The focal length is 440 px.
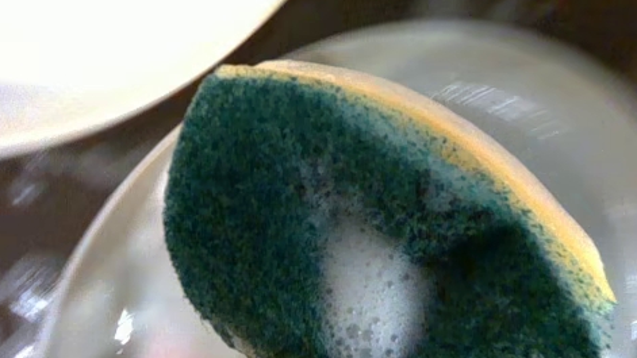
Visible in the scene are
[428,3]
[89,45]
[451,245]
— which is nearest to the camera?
[451,245]

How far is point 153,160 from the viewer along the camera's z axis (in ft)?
0.354

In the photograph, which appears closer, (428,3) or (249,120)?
(249,120)

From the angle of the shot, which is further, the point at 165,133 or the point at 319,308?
the point at 165,133

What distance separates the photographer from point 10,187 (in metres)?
0.102

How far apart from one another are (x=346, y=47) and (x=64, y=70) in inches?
2.60

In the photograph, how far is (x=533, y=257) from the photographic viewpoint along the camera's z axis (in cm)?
6.7

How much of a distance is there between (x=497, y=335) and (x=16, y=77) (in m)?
0.108

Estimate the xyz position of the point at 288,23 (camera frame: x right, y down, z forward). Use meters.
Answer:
(-0.007, -0.039, 0.113)

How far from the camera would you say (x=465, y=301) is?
70mm

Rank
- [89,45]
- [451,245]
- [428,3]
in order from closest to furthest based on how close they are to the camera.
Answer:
1. [451,245]
2. [89,45]
3. [428,3]

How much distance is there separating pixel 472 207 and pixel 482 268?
0.010m

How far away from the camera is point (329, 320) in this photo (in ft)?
0.238

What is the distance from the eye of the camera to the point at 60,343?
0.107 metres

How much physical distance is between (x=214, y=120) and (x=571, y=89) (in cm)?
11.1

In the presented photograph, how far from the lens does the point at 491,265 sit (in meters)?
0.069

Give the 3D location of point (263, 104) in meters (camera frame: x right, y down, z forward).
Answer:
(-0.009, -0.012, 0.075)

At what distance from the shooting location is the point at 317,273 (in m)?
0.074

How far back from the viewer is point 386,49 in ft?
0.389

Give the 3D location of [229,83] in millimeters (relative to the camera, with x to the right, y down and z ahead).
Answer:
(-15, -16, 77)

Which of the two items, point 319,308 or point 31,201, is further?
point 31,201

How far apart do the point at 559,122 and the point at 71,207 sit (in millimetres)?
137
